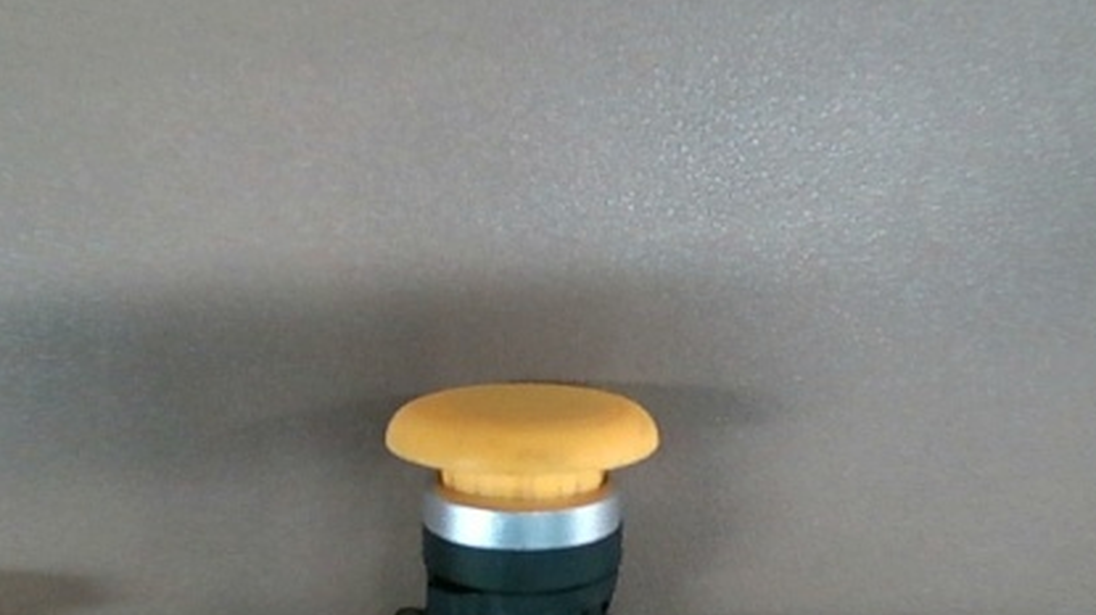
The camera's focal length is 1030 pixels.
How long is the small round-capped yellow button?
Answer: 1.5 inches.
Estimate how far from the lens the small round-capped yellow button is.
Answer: 5.6 inches.
